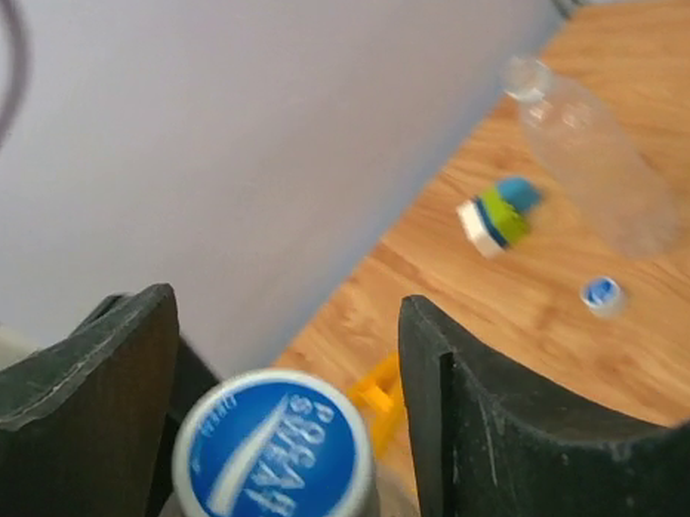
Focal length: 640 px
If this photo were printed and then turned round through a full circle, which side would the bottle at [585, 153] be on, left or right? right
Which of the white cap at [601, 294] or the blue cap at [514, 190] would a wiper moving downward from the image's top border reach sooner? the blue cap
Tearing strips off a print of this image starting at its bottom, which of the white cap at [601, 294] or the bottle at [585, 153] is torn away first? the white cap
